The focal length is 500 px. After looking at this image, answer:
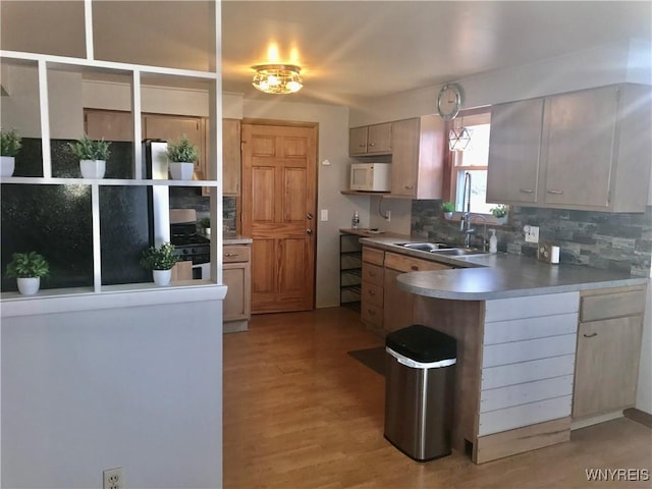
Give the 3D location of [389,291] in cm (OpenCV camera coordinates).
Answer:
(59, 44, 468)

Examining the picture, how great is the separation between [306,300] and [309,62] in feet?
9.84

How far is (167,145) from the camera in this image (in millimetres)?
2199

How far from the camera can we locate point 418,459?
2781mm

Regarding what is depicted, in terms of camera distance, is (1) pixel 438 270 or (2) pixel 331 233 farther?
(2) pixel 331 233

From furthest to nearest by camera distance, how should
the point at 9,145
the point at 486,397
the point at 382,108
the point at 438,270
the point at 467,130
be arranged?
the point at 382,108
the point at 467,130
the point at 438,270
the point at 486,397
the point at 9,145

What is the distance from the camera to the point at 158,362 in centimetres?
208

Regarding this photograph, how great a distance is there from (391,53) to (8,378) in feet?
9.44

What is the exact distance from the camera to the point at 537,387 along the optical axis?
114 inches

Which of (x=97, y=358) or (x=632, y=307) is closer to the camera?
(x=97, y=358)

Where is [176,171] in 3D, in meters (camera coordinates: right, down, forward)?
(-0.62, -0.30, 2.09)

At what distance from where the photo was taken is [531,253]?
394 cm

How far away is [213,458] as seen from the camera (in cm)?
223

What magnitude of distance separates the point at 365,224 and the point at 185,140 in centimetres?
419

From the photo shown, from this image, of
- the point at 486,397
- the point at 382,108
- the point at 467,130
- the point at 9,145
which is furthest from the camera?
the point at 382,108

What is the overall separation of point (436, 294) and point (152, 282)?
143 centimetres

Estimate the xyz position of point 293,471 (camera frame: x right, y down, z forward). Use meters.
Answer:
(-0.17, 1.20, 2.65)

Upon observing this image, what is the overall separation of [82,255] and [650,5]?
2.90 metres

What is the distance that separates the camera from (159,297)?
2037mm

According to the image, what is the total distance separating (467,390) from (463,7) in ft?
6.68

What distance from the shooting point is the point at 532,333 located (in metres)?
2.86

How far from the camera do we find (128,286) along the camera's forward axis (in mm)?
2062

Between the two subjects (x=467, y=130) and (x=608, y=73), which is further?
(x=467, y=130)
